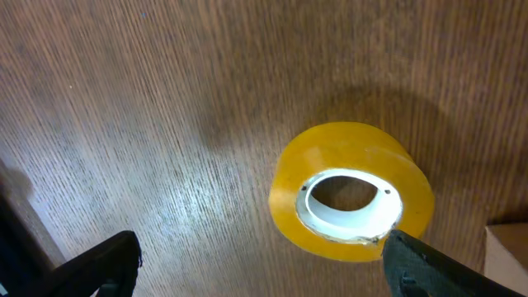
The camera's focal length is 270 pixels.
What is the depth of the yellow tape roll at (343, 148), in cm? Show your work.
Physical span ≈ 5.6 cm
Opposite edges: (276, 172), (432, 213)
Apparent span = √((432 - 276)² + (213 - 172)²) = 161 px
Distance = focal length × physical span / apparent span = 270 × 5.6 / 161 = 9.4 cm
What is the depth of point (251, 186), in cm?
12.1
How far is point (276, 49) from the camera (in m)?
0.095
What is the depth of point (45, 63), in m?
0.110
